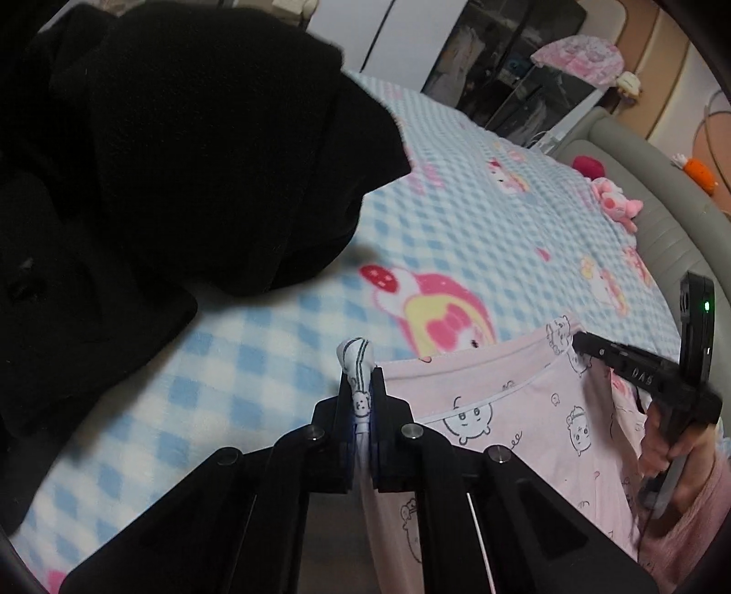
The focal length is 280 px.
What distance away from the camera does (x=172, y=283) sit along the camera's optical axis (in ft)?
0.389

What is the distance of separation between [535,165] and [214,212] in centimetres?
98.5

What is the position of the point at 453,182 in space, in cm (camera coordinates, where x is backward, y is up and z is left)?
(-39.4, 18.9, -14.8)

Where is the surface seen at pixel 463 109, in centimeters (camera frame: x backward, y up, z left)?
(-139.6, 123.7, -66.5)

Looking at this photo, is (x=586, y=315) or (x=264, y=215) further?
(x=586, y=315)

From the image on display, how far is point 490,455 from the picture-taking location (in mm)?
64

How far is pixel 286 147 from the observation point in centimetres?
10.2

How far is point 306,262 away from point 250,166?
0.245ft

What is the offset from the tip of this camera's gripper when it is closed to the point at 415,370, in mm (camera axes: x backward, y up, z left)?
(-24, -3, -32)

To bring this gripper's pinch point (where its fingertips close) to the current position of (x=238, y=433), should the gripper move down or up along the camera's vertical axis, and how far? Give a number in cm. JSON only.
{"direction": "down", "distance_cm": 2.1}

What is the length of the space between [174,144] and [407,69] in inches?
68.21

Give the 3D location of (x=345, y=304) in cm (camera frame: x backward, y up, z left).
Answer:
(-17.6, -0.1, 0.8)

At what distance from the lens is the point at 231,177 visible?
96 millimetres

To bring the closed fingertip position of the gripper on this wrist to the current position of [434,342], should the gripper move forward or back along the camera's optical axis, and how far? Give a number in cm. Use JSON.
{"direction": "forward", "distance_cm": 5.1}

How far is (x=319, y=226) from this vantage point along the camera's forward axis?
14.7 centimetres

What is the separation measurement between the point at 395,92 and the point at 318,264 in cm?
86.6

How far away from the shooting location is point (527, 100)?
4.149 feet

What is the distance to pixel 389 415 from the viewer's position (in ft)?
0.297

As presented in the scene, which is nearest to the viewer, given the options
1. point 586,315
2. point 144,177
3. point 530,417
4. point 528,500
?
point 528,500

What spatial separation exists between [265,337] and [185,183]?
8.6 centimetres

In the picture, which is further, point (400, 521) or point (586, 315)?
point (586, 315)

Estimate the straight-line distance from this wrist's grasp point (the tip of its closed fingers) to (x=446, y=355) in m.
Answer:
0.068

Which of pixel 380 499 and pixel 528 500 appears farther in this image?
pixel 380 499

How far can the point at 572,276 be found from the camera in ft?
1.263

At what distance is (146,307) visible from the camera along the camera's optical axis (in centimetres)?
10.3

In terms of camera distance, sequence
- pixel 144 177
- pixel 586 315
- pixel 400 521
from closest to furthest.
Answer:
pixel 144 177 → pixel 400 521 → pixel 586 315

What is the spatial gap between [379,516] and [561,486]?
0.152 meters
